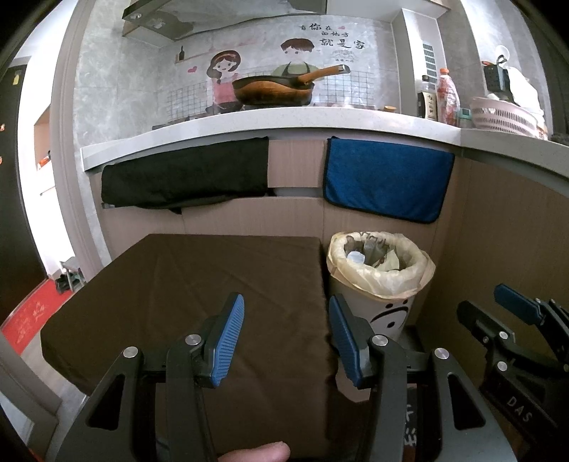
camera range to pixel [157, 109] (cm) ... 98.5
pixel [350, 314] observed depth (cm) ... 9.5
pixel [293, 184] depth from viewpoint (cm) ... 56.1
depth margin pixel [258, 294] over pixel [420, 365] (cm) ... 33.2
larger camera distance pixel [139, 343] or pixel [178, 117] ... pixel [178, 117]
